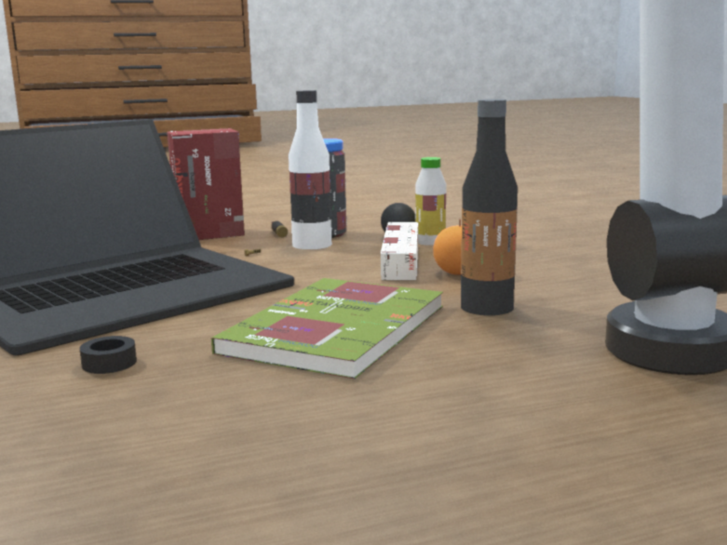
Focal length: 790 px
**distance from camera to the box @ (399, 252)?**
99.9 cm

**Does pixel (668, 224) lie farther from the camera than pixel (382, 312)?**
no

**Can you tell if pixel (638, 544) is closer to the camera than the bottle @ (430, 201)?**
yes

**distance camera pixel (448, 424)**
61.4 cm

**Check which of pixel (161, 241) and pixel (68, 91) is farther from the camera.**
pixel (68, 91)

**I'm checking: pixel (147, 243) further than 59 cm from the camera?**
yes

